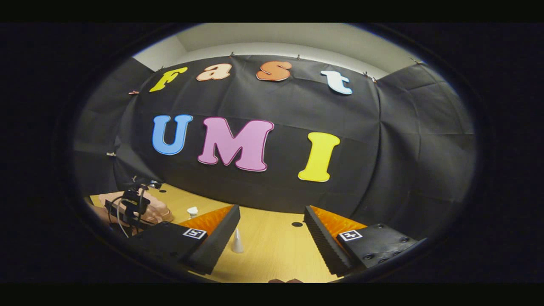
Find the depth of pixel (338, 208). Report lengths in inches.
~27.6 inches
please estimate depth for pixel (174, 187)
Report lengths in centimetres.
~80.2 centimetres
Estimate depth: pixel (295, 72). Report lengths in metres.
~0.732 metres
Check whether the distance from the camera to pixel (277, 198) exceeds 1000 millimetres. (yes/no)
no
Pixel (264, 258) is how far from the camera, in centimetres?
~34.8 centimetres
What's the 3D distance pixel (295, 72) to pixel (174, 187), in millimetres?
~1277 millimetres
